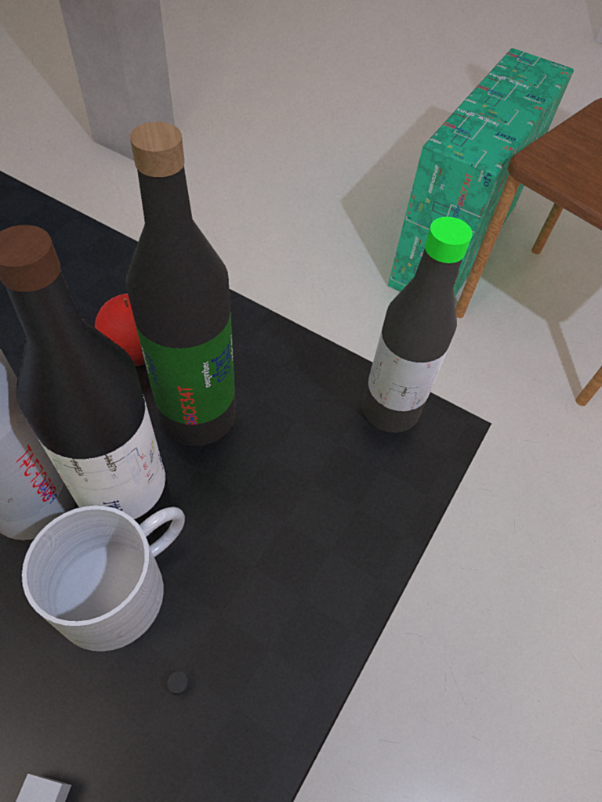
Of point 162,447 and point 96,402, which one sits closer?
point 96,402

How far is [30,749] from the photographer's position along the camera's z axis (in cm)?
43.4

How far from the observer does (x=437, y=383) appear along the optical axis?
1481 millimetres

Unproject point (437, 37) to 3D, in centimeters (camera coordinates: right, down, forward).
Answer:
(56.5, -150.2, 247.9)

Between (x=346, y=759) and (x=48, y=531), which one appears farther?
(x=346, y=759)

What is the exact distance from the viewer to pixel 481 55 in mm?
2417

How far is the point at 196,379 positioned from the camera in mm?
493

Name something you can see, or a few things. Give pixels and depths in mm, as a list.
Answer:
- mug (99,574): 502 mm

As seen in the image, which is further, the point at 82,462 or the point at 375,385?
the point at 375,385

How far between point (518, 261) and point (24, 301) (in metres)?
1.67

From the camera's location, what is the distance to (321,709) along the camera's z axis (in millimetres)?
459

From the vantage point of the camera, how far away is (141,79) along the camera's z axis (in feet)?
5.64

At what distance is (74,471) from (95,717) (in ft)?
0.62

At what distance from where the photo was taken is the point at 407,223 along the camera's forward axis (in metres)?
1.47

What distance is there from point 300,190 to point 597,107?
33.13 inches

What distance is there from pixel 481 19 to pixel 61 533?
2.92m

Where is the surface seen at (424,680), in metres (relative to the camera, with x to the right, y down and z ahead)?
(0.226, 0.513, 1.098)

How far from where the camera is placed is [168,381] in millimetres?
495
